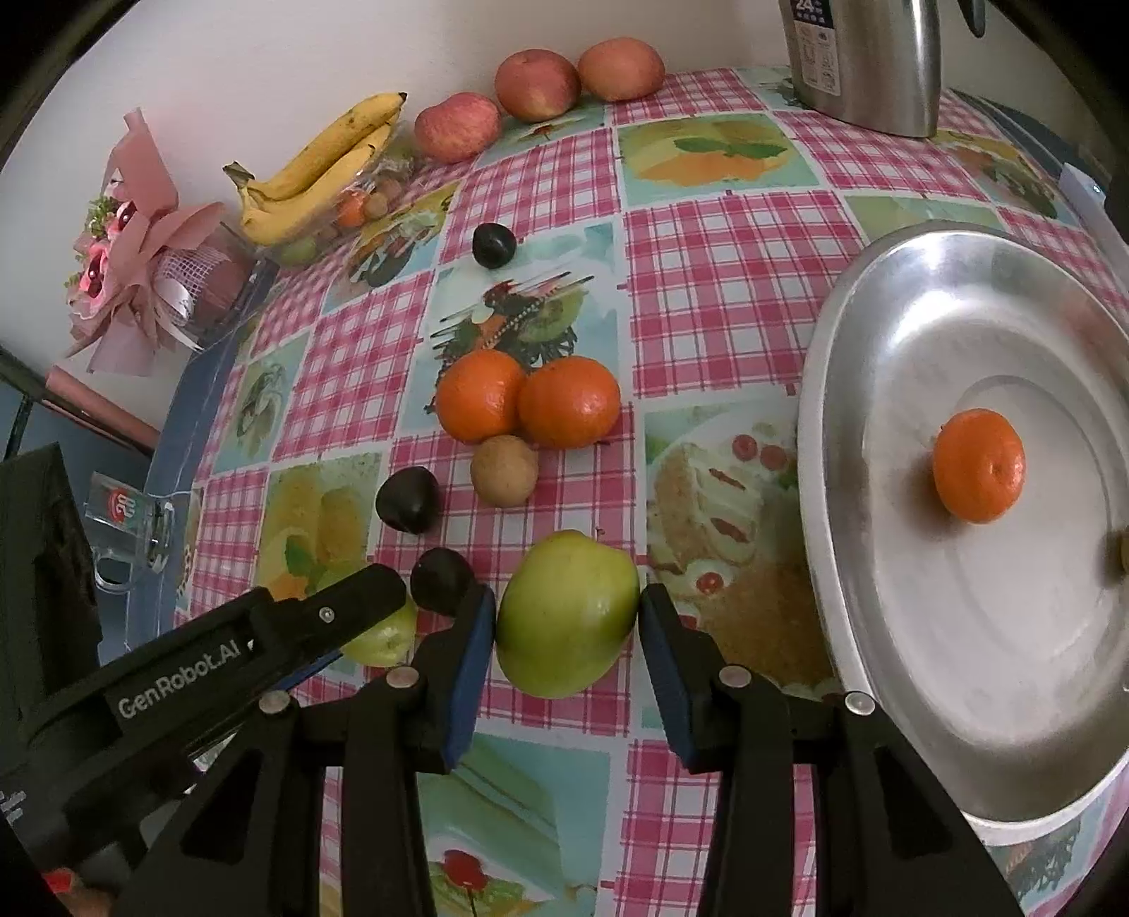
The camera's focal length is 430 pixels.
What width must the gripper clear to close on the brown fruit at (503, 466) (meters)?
0.025 meters.
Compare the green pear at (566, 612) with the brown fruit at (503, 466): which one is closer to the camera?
The green pear.
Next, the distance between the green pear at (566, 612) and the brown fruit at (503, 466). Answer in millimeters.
65 millimeters.
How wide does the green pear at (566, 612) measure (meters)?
0.035 meters.
